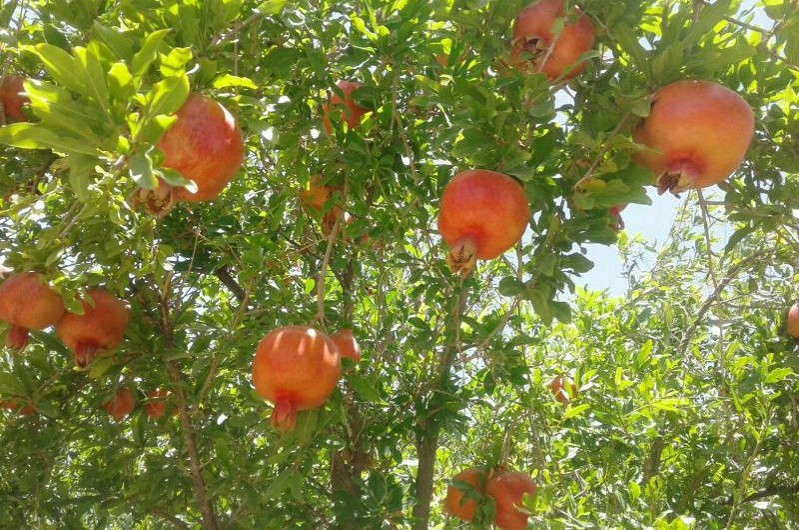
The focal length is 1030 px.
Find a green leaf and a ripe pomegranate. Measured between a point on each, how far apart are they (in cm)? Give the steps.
Green leaf: at (59, 65), depth ≈ 68.2 cm
Ripe pomegranate: at (694, 135), depth ≈ 77.6 cm
Gap in the image plane ≈ 44.8 cm
Depth gap = 77.6 − 68.2 = 9.4 cm
Total distance = √(gap in the image plane² + depth gap²) = √(44.8² + 9.4²) = 45.8 cm
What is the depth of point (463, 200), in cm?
80.7
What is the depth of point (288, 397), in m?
0.848
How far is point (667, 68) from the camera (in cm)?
81.4
